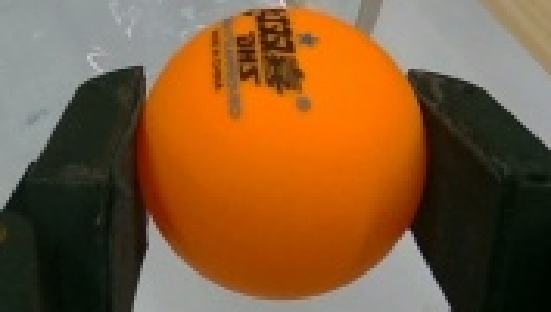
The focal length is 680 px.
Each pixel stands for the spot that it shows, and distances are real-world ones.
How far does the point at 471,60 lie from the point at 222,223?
12.90 inches

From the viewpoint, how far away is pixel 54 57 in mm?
323

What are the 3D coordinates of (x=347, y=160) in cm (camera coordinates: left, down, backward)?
(-0.7, 0.0, -7.0)

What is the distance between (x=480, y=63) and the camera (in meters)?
0.373

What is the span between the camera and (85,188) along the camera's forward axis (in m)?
0.061

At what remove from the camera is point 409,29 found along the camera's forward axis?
1.237 feet

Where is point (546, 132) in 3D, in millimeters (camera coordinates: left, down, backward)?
(-136, -13, -354)

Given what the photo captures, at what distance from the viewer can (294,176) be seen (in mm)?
69

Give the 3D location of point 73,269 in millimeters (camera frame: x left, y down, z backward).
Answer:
(19, 11, -64)

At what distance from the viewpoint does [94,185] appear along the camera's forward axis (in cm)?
6.1

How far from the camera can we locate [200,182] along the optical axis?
0.070m

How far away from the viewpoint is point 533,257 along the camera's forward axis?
70mm

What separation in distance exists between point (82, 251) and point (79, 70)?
0.274m

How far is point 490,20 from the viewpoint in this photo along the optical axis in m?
0.392
